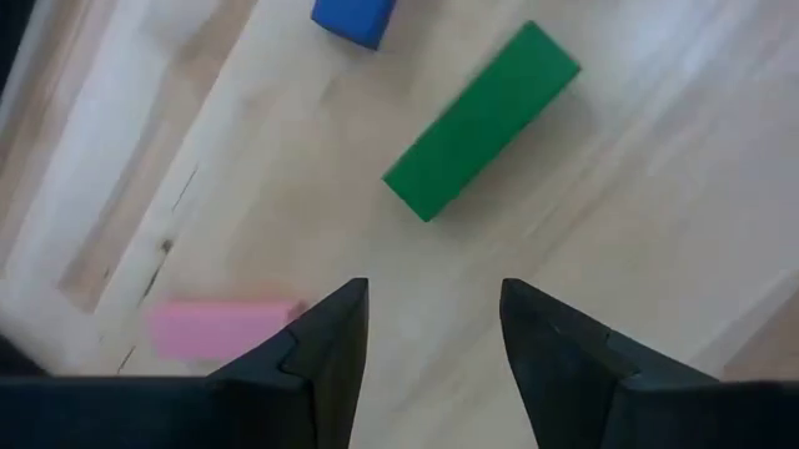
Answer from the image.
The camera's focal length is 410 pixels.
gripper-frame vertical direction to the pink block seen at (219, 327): down
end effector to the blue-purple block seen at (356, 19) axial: 72mm
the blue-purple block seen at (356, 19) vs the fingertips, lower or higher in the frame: higher
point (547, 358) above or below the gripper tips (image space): below
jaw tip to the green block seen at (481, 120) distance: 71mm
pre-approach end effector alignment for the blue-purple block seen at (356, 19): left: 28mm, up: 78mm
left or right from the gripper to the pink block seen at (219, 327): left
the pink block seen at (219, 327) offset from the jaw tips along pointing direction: 78mm
